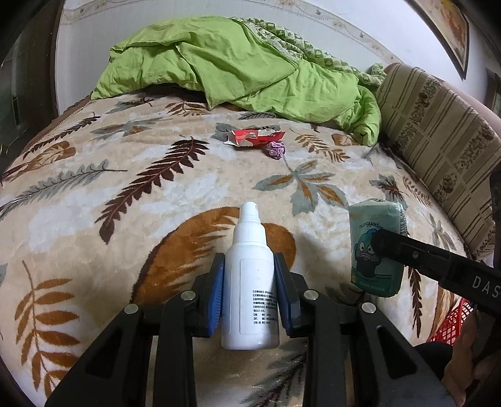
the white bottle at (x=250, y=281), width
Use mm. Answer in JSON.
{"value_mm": 27}
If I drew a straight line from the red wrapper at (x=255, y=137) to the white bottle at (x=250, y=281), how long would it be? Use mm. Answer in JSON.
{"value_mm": 264}
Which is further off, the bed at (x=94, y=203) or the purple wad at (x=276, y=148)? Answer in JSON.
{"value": "purple wad"}
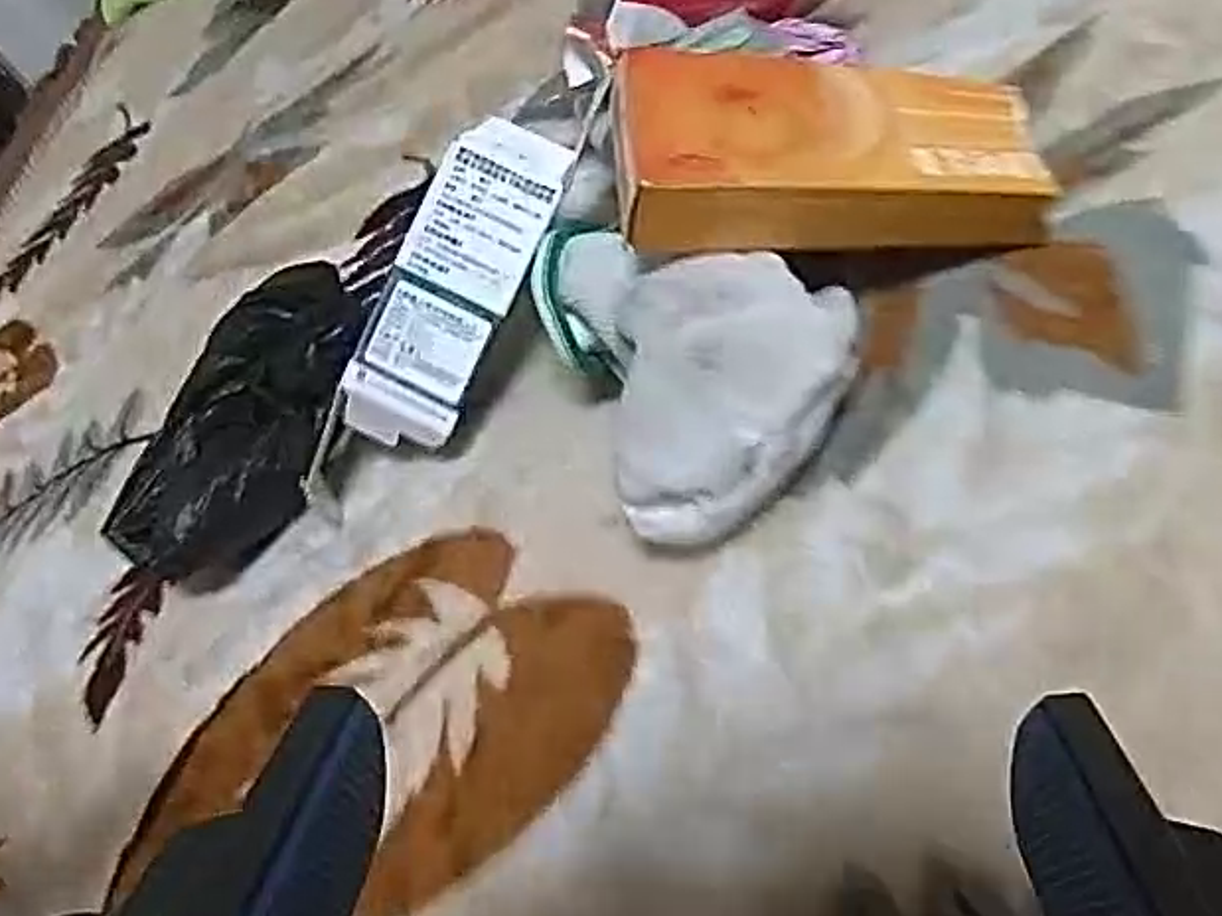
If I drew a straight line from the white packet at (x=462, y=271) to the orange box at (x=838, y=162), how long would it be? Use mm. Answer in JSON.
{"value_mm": 112}
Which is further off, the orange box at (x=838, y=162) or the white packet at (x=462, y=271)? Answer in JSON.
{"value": "white packet"}
